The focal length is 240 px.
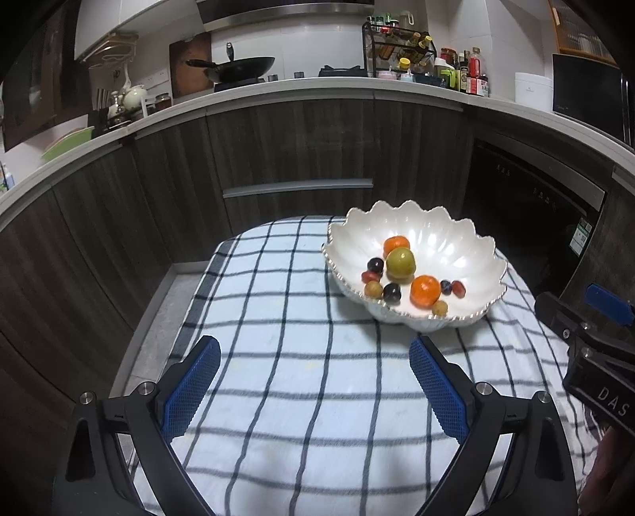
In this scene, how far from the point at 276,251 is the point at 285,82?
1.931 feet

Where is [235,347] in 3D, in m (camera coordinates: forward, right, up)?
(0.292, -0.102, -0.101)

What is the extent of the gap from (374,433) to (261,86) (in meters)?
0.895

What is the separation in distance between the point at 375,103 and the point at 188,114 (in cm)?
66.7

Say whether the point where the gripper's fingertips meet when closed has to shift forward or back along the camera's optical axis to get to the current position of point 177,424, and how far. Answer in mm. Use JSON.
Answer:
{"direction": "back", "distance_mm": 69}

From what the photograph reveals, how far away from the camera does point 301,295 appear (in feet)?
1.186

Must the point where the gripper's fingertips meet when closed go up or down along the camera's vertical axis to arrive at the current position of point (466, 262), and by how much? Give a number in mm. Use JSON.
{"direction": "up", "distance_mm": 48}

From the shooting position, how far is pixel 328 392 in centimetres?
24.4

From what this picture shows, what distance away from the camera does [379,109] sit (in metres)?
0.688

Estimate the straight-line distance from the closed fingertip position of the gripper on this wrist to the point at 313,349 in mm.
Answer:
171

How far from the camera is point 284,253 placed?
441mm

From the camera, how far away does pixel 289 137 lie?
29.98 inches

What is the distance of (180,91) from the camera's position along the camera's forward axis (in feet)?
3.165

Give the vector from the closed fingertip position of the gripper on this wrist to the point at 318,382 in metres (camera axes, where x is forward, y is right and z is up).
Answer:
(0.124, 0.005, -0.092)

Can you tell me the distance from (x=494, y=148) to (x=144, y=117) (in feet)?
5.369

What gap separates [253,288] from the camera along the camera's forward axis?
0.375 meters

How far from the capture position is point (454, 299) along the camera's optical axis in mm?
320

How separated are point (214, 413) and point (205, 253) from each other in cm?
97.7

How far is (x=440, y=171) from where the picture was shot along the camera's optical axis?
826 millimetres

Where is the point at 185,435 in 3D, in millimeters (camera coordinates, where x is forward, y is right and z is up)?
(194, -142, -182)

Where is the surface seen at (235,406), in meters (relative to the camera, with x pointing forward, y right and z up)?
(0.230, -0.087, -0.151)

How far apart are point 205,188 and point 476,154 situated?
106.8 cm

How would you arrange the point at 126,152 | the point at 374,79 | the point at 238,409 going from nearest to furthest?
the point at 238,409, the point at 374,79, the point at 126,152

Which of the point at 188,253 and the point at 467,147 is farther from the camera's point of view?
the point at 188,253

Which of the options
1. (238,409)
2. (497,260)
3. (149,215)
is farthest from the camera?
(149,215)

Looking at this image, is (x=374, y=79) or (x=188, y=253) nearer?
(x=374, y=79)

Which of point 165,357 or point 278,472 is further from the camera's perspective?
point 165,357
